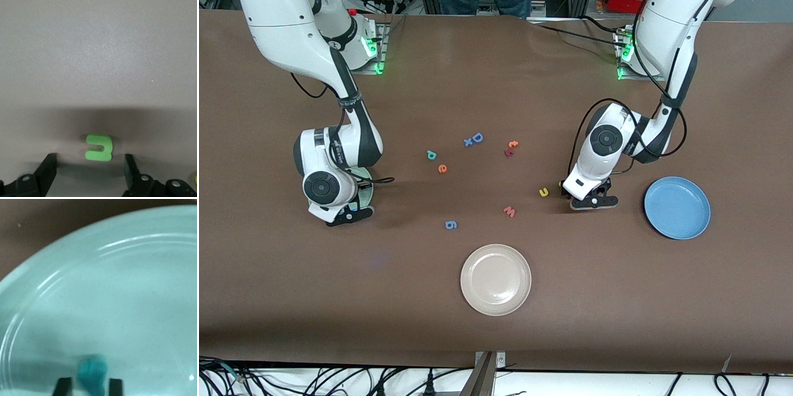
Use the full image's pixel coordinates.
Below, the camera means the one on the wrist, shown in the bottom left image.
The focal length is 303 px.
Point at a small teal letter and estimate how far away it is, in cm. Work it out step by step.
Pixel: (92, 376)
Edges: (76, 376), (105, 378)
Size in pixels = √((105 − 76)² + (378 − 376)²) = 29 px
Actual size ≈ 1.5 cm
Distance from the camera = focal length × actual size / size in pixels = 303 × 1.5 / 29 = 15.7 cm
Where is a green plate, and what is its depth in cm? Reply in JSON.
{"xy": [172, 326], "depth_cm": 15.3}
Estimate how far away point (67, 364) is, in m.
0.15
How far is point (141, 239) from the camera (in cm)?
12.4
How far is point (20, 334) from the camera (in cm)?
14.1
